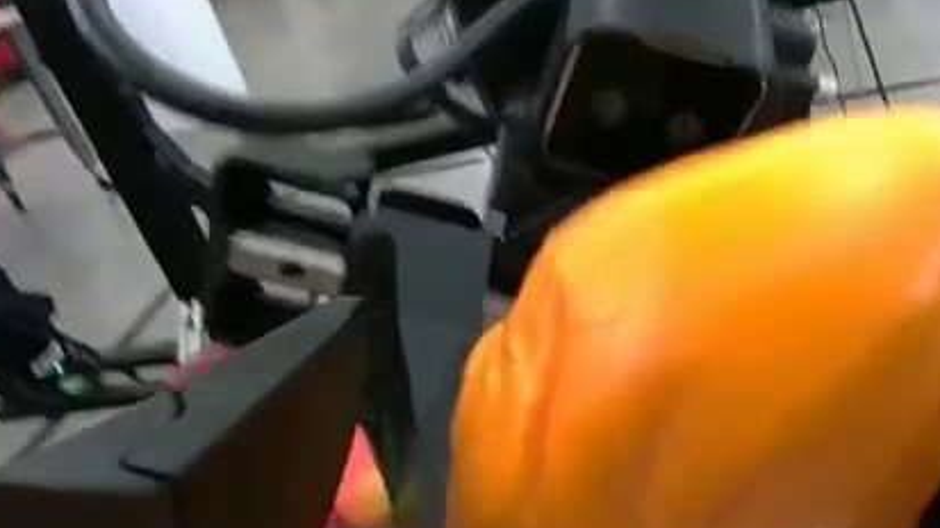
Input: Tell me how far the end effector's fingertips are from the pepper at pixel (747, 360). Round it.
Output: 5 cm.
